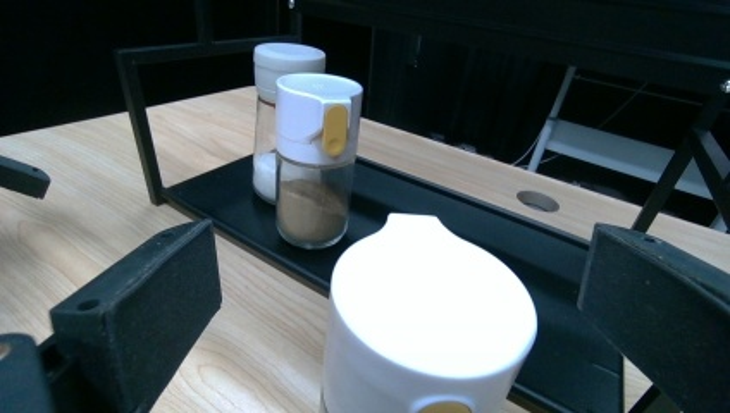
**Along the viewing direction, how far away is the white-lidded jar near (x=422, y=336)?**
about 4 in

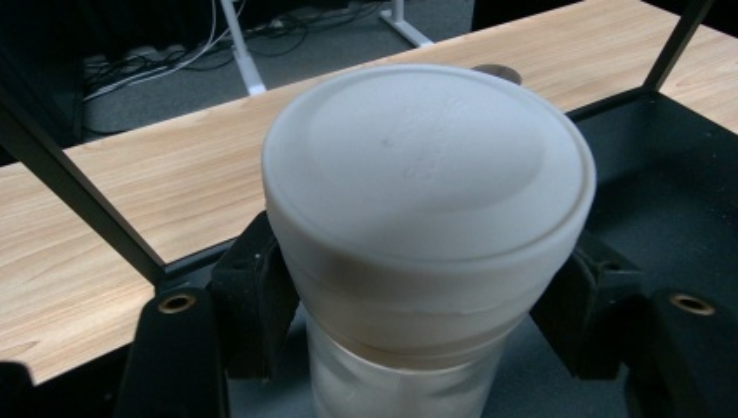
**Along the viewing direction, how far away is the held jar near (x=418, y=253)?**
about 2 in

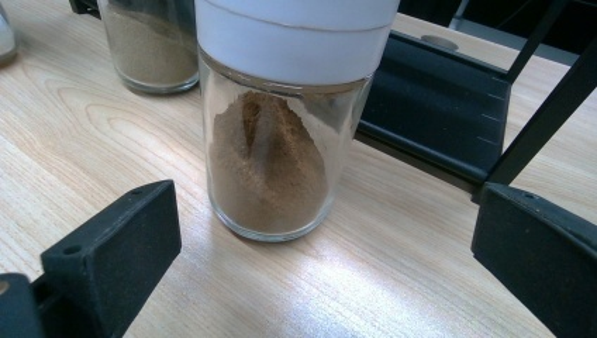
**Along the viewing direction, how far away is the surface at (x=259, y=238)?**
about 5 in

